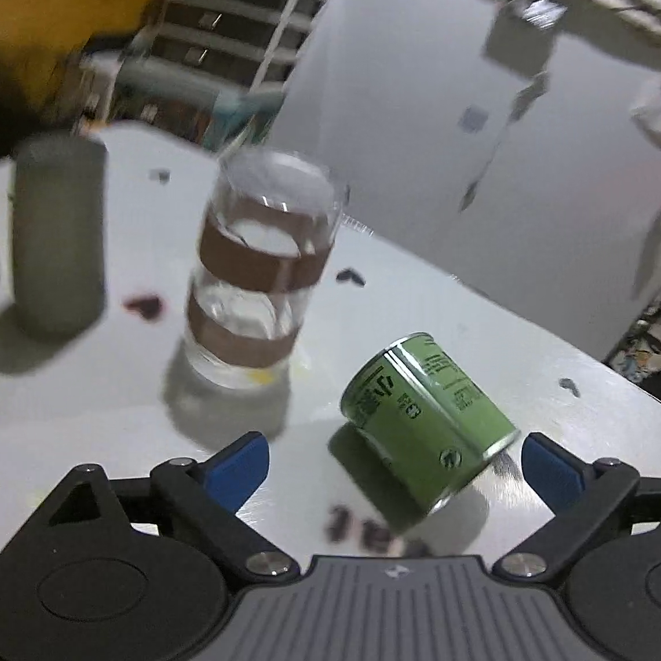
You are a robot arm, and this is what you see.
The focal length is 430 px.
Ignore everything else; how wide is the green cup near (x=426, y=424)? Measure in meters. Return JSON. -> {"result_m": 0.086}
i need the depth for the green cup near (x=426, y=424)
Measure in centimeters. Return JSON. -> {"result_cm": 22.0}
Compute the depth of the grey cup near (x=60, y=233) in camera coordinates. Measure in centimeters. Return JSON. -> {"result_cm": 18.5}
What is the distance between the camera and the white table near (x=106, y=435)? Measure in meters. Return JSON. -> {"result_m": 0.194}
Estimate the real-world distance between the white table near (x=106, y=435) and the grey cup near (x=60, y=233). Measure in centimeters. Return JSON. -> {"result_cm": 11.7}
